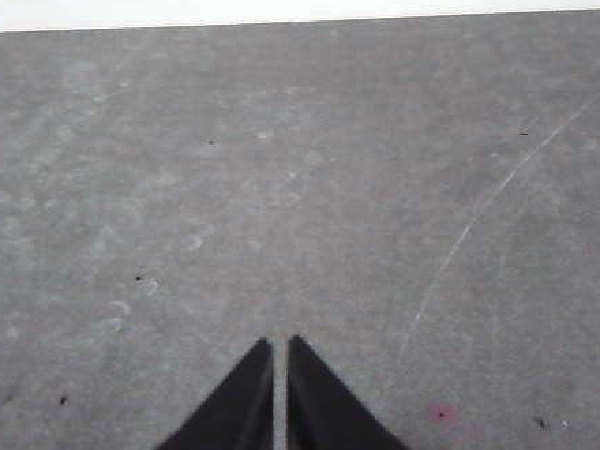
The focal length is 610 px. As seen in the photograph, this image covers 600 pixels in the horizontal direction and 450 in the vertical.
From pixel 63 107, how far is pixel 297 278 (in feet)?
1.019

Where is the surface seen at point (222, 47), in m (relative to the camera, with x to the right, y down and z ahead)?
(-0.080, -0.186, 0.634)

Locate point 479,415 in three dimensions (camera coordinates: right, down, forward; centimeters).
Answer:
(7.2, 7.6, 25.2)

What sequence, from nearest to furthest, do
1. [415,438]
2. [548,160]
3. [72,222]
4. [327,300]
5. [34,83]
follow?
[415,438] → [327,300] → [72,222] → [548,160] → [34,83]

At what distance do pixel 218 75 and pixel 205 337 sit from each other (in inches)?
13.37

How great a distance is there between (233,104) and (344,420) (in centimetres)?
44.9

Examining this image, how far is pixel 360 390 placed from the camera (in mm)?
263

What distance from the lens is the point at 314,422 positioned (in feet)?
0.292

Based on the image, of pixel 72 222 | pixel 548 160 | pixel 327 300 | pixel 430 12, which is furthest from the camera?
pixel 430 12

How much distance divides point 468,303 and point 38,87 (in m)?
0.443

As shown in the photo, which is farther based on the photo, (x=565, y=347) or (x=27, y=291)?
(x=27, y=291)

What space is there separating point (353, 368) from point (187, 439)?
196 mm

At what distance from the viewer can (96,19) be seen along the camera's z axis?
695 mm

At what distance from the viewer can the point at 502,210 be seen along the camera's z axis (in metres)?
0.371

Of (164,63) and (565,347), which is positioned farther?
(164,63)

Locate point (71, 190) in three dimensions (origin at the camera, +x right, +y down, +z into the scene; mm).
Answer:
(-153, -23, 405)

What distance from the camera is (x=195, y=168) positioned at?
0.425 meters

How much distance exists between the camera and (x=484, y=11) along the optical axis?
680 mm

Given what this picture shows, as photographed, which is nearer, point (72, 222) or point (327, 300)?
point (327, 300)

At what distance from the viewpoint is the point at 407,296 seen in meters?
0.310

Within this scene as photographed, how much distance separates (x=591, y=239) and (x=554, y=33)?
14.10 inches

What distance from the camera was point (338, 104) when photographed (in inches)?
19.91

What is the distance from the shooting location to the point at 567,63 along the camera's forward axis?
558mm
